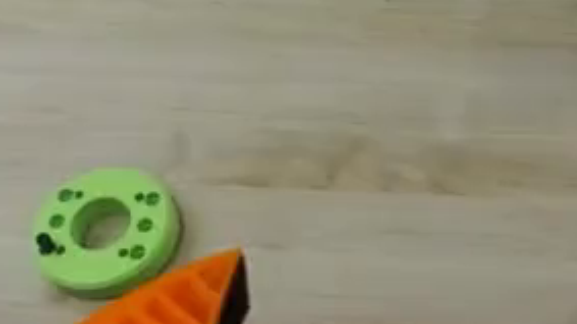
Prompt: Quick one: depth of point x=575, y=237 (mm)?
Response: 449 mm

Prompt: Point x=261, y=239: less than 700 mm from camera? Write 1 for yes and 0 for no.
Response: 1

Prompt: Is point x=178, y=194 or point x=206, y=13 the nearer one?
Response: point x=178, y=194

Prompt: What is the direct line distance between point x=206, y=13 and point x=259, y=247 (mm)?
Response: 215 mm

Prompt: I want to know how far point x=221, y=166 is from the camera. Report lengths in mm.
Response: 525 mm

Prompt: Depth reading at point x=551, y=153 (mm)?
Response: 485 mm

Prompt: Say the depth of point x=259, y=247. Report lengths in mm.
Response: 485 mm

